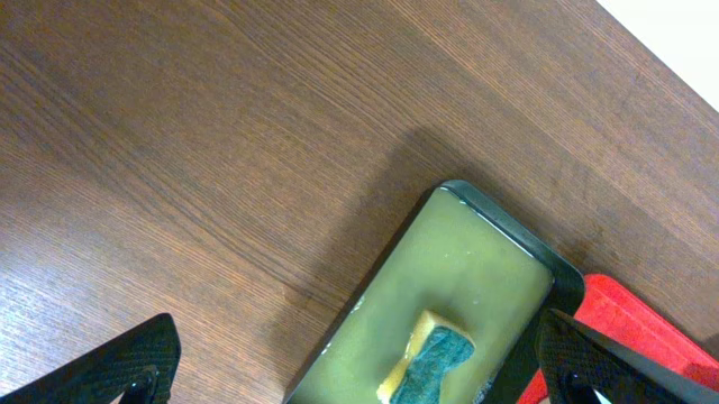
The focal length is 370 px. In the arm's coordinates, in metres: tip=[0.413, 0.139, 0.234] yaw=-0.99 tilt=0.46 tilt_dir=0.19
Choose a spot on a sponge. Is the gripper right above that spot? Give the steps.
Sponge: at (440, 347)
Going straight down, the gripper lands at: (310, 232)
Gap right in the picture ≈ 0.117 m
Gap up in the picture ≈ -0.106 m
Picture right, in the arm's axes = (cos(yaw), sin(yaw)) = (cos(-0.99), sin(-0.99)) = (0.549, -0.836)
Picture up, in the arm's axes = (-sin(yaw), cos(yaw)) = (0.836, 0.549)
Move = gap right * picture right + gap up * picture up = 0.117 * (0.549, -0.836) + (-0.106) * (0.836, 0.549) = (-0.024, -0.156) m
Goal = tip + move = (0.413, 0.139) + (-0.024, -0.156) = (0.389, -0.017) m
Length of the move = sqrt((-0.024)^2 + (-0.156)^2) = 0.158 m
Lined up (within 0.02 m)? 0.158 >= 0.02, so no
